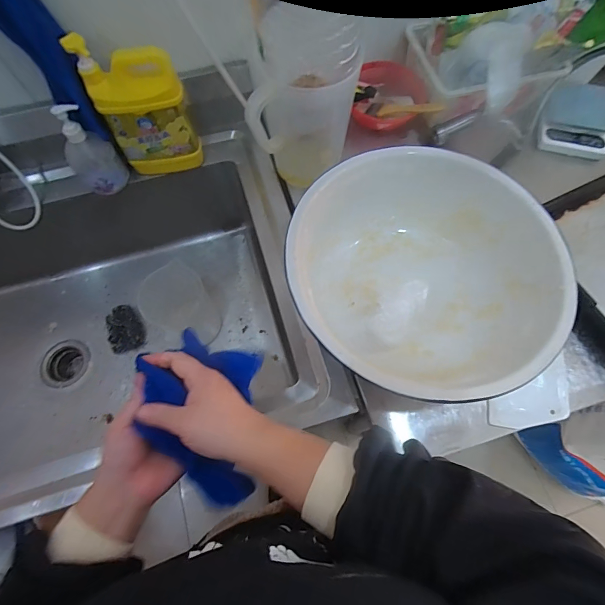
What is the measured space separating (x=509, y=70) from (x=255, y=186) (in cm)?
51.0

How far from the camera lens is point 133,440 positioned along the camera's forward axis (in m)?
0.327

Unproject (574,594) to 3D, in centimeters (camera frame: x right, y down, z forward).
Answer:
(14.3, 15.3, 18.5)

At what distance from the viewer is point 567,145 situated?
0.740 meters

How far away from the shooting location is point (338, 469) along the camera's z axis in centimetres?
28.7

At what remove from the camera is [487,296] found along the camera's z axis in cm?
59.4

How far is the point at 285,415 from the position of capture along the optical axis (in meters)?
0.558

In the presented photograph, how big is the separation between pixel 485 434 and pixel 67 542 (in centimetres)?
55.2

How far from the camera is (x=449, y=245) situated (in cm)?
62.7

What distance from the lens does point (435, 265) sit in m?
0.646

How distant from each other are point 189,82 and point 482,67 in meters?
0.562

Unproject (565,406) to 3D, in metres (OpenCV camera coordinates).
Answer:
(0.420, 0.166, 0.562)

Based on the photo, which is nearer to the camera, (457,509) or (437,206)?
(457,509)

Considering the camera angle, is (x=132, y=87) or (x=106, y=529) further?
(x=132, y=87)

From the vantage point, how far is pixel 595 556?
19.7 centimetres

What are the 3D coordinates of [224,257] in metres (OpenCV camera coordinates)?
(-0.209, -0.120, 0.943)

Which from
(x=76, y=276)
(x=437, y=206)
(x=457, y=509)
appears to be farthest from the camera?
(x=76, y=276)

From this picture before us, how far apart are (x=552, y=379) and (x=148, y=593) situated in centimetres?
61.4

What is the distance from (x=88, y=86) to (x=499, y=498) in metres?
0.766

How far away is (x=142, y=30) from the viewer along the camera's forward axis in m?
0.564

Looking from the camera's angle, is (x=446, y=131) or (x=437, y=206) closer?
(x=437, y=206)

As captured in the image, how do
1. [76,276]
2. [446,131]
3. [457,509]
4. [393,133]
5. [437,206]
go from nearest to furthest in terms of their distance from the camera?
[457,509] < [437,206] < [446,131] < [393,133] < [76,276]

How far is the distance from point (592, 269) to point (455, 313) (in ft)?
0.893
